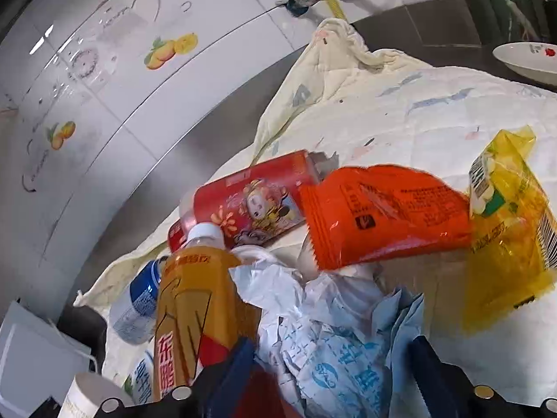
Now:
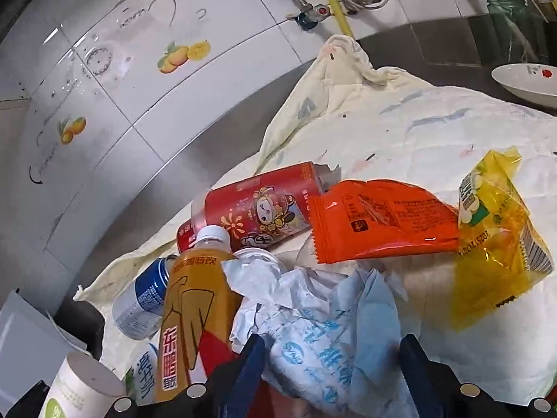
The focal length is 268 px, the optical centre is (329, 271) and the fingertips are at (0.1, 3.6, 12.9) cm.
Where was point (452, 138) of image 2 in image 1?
[456, 120]
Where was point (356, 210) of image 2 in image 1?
[359, 203]
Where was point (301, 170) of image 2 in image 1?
[293, 160]
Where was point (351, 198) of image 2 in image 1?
[352, 188]
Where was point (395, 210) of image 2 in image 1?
[403, 200]
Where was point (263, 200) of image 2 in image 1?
[255, 194]
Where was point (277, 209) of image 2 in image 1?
[270, 202]
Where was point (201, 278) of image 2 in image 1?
[195, 278]
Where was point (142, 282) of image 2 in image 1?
[137, 285]
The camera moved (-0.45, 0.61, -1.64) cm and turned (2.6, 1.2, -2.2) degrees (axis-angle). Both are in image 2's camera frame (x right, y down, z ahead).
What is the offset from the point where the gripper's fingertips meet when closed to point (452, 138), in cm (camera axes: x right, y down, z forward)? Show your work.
Same point in image 1: (456, 120)
Lens distortion: too large to triangulate
Depth by eye ≈ 24.1 cm
Right of the camera ≈ 13.2 cm
Down from the camera ≈ -14.3 cm
From the fingertips = (right, down, depth) - fingertips = (13.2, -14.3, 24.1) - (0.1, 3.6, 12.9) = (13.1, -17.9, 11.2) cm
Is that point where the fingertips would close? no
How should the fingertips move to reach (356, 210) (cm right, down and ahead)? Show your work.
Same point in image 1: (359, 203)
Lens distortion: small
Without the rotation = (359, 203) rotated by (-2.6, -1.2, 2.2) degrees = (355, 217)
Shift in y = 217 - 210 = 7 px, too small to triangulate
Depth by eye ≈ 13.4 cm
Right of the camera = (x - centre x) × depth / focal length = (356 - 329) × 13.4 / 268 = 1.4 cm
Down from the camera = (y - centre y) × depth / focal length = (210 - 271) × 13.4 / 268 = -3.0 cm
From the fingertips = (right, down, depth) - fingertips = (1.4, -3.0, 13.4) - (0.1, 3.6, 12.9) = (1.3, -6.6, 0.5) cm
Is that point where the fingertips would close? no
